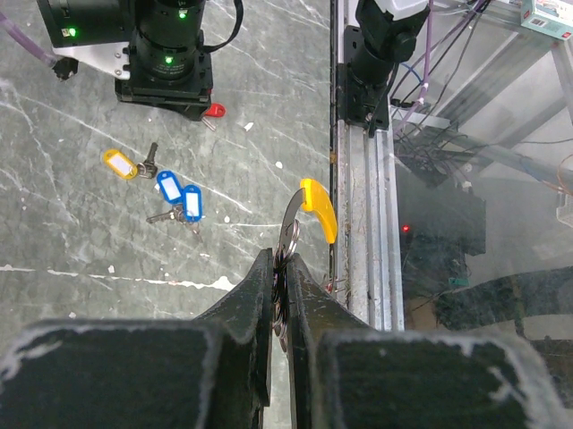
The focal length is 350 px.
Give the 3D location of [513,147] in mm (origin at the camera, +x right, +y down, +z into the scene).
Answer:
(401, -123, 611)

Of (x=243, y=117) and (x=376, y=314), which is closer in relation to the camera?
(x=376, y=314)

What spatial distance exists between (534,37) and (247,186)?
28.62 inches

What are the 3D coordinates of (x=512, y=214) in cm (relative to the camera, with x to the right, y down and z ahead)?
(35.8, -0.3, 54.8)

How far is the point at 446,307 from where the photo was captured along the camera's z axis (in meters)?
0.462

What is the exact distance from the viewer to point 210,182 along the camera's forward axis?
45.0 centimetres

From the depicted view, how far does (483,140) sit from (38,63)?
0.685 m

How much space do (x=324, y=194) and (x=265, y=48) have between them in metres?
0.434

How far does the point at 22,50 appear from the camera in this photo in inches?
18.10

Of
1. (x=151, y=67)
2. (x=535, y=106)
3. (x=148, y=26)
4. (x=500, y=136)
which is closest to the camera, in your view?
(x=148, y=26)

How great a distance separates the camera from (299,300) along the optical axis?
0.092m

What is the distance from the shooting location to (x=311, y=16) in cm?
59.6

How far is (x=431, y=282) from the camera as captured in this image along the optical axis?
1.539ft

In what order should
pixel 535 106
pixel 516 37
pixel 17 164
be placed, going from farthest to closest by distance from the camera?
pixel 516 37 → pixel 535 106 → pixel 17 164

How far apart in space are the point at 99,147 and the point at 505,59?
770 mm

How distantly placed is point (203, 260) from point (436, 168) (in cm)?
37.9

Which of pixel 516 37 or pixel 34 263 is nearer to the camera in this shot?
pixel 34 263

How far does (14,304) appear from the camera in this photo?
1.172ft

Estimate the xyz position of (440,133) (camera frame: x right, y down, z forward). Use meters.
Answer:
(0.258, -0.138, 0.580)

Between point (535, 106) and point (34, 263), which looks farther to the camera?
point (535, 106)

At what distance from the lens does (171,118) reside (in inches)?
18.53

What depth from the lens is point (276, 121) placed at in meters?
0.504

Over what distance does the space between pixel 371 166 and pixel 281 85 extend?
18.3cm
